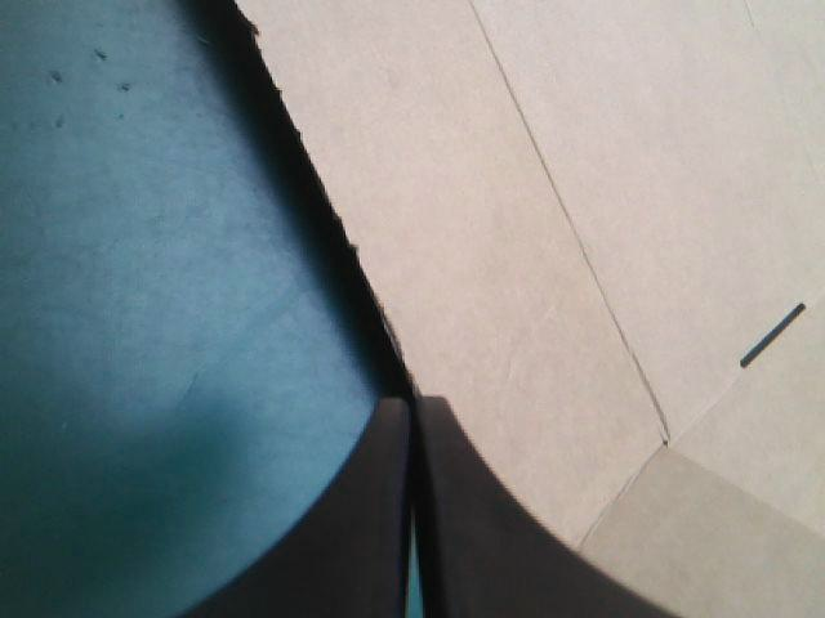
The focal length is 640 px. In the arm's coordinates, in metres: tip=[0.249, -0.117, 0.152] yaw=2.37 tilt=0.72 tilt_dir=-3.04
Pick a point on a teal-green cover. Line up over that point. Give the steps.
Teal-green cover: pixel (142, 283)
Going straight down, the gripper lands at: (277, 427)
Error right in the image ≈ -0.040 m
Error up in the image ≈ 0.042 m
Image right, in the arm's axes = (cos(yaw), sin(yaw)) = (cos(2.37), sin(2.37)) = (-0.717, 0.697)
Image up, in the arm's axes = (-sin(yaw), cos(yaw)) = (-0.697, -0.717)
Move = error right × image right + error up × image up = -0.040 × (-0.717, 0.697) + 0.042 × (-0.697, -0.717) = (-0.001, -0.058) m
Goal = tip + move = (0.249, -0.117) + (-0.001, -0.058) = (0.248, -0.175) m
Distance to move = √((-0.001)² + (-0.058)²) = 0.058 m
Lined up before moving (within 0.02 m)? 0.058 ≥ 0.02, so no
